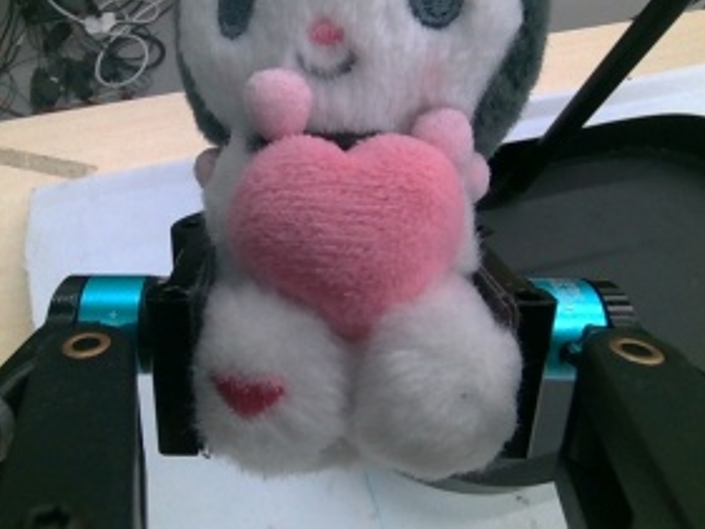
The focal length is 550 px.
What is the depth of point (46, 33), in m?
1.269
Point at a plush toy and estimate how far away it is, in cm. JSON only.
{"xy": [365, 31], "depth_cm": 5.9}
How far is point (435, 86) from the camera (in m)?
0.062
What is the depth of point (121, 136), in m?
0.349
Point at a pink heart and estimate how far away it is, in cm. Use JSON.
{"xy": [344, 216], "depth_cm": 5.2}
